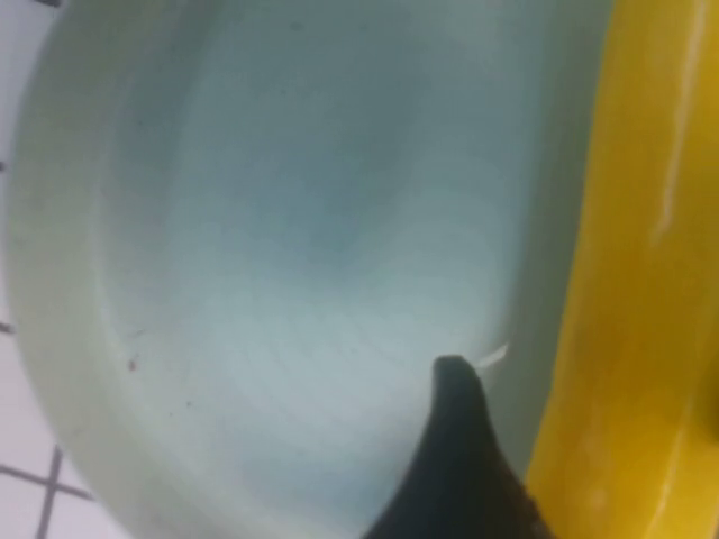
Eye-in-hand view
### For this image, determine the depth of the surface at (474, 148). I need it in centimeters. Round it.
I'd estimate 17 centimeters.

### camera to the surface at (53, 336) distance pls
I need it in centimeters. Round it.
I'd estimate 18 centimeters.

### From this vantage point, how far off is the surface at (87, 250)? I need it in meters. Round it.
Depth: 0.17 meters.

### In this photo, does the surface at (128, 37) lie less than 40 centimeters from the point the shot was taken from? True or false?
True

